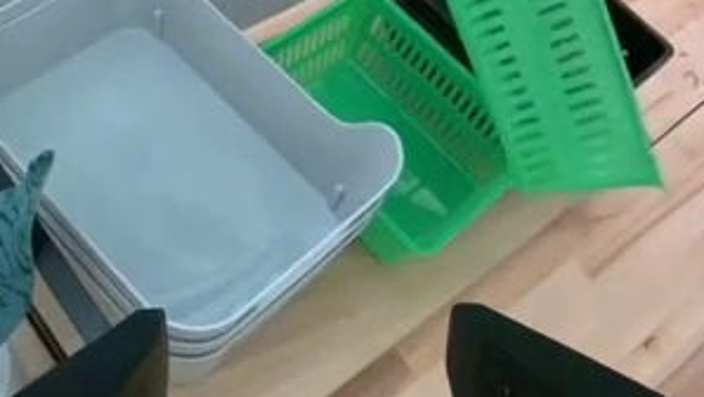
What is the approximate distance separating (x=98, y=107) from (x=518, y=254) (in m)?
0.307

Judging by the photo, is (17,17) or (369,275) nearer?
(17,17)

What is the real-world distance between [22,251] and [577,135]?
0.255m

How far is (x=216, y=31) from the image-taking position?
39.7 centimetres

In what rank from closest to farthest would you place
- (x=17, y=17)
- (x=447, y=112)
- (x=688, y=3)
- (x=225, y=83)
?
(x=17, y=17)
(x=225, y=83)
(x=447, y=112)
(x=688, y=3)

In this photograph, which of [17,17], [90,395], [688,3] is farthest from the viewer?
[688,3]

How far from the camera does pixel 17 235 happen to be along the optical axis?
0.882 feet

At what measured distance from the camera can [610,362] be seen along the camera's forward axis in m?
0.535

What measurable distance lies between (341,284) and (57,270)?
0.676 feet

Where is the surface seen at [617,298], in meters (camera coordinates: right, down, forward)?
(0.180, 0.070, 0.560)

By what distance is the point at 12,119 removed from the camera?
1.256 feet

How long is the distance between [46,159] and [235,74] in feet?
0.534

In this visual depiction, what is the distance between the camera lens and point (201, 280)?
1.252 feet

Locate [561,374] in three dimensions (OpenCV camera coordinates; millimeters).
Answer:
(21, 19, 84)

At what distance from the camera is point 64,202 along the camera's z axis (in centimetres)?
37.5

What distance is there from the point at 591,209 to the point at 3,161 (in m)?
0.432

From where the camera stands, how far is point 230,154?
1.348 feet

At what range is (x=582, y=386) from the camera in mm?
81

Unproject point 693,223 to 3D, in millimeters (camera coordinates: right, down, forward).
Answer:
(249, 19, 609)

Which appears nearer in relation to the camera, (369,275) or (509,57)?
(509,57)

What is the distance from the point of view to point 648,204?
0.606 m

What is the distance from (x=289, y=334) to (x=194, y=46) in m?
0.170

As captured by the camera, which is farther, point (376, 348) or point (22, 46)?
point (376, 348)
